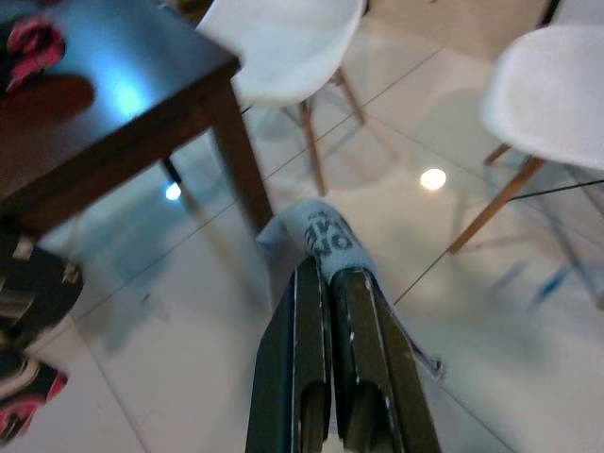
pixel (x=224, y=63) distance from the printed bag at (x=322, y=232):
352 millimeters.
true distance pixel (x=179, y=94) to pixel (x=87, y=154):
104 millimeters.
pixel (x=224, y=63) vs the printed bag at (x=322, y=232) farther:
Pixel (x=224, y=63).
